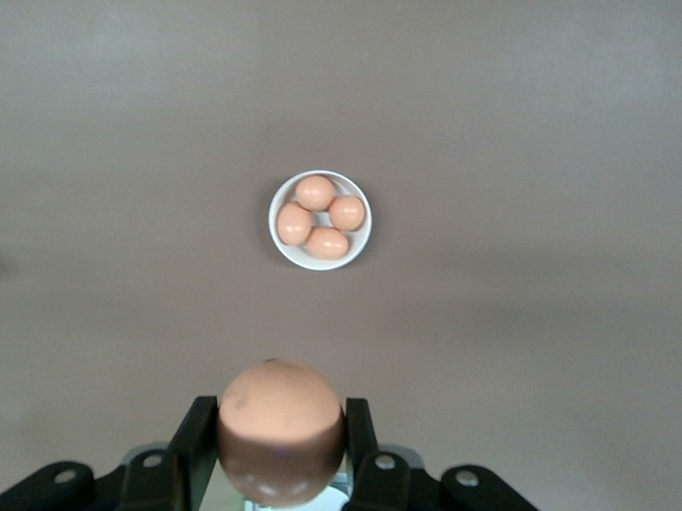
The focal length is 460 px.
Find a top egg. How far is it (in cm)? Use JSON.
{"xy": [314, 190], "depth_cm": 52.6}
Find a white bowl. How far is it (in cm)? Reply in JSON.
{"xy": [299, 254], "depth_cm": 56.1}
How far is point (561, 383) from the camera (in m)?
0.65
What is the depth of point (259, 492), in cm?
13.2
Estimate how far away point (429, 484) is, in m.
0.11
